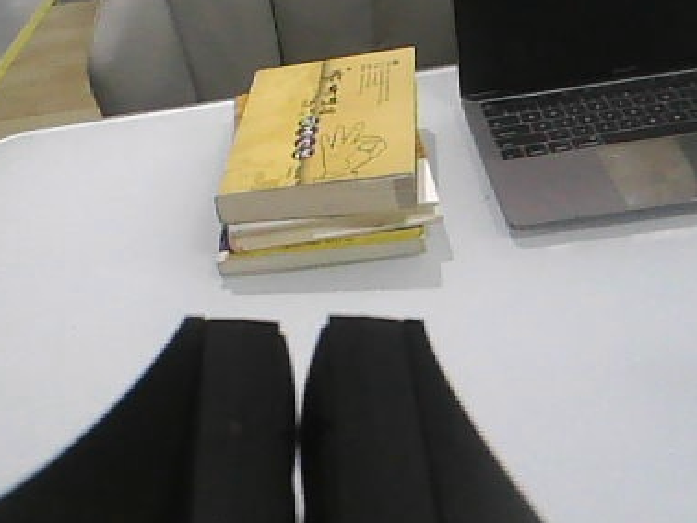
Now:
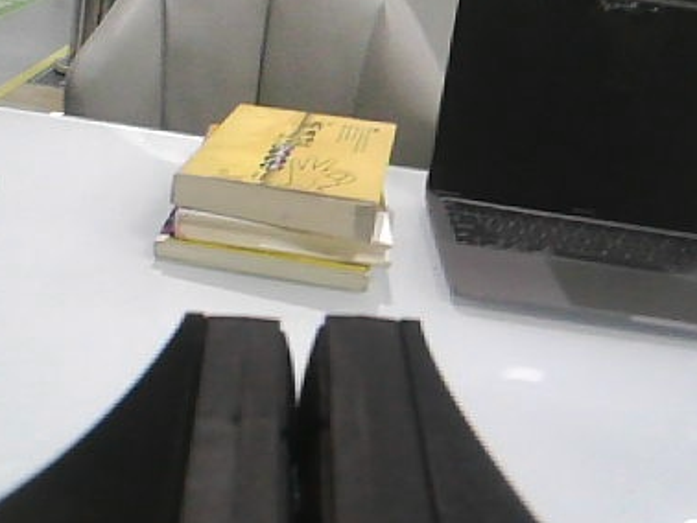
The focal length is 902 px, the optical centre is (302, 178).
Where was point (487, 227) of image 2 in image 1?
[530, 127]
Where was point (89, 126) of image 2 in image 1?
[124, 125]
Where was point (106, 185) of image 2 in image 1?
[157, 197]
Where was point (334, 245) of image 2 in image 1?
[383, 217]
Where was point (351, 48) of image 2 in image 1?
out of view
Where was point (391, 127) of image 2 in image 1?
[409, 52]
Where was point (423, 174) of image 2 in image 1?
[453, 71]
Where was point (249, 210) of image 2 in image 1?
[294, 210]
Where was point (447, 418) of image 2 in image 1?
on the gripper
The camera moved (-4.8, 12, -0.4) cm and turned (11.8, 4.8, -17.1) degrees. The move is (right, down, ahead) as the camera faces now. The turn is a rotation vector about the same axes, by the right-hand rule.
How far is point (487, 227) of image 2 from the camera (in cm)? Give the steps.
In image 1: (530, 127)
Lens distortion: small
Corrected for the turn = (530, 127) rotated by (-11.8, -4.8, 17.1) degrees = (432, 369)
Shift in y = 369 - 227 = 142 px
Pixels from centre = 369 - 178 = 191 px
Depth = (focal length * move down - pixels from centre * move ahead) / shift = (902 * 12 - 191 * (-0.4)) / 142 = (10824 - (-76.4)) / 142 = 10900.4 / 142 = 76.8 cm
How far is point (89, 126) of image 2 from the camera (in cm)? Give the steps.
In image 1: (124, 125)
Lens distortion: small
Corrected for the turn = (124, 125) rotated by (-11.8, -4.8, 17.1) degrees = (40, 247)
Shift in y = 247 - 126 = 121 px
Pixels from centre = 247 - 178 = 69 px
Depth = (focal length * move down - pixels from centre * move ahead) / shift = (902 * 12 - 69 * (-0.4)) / 121 = (10824 - (-27.6)) / 121 = 10851.6 / 121 = 89.7 cm
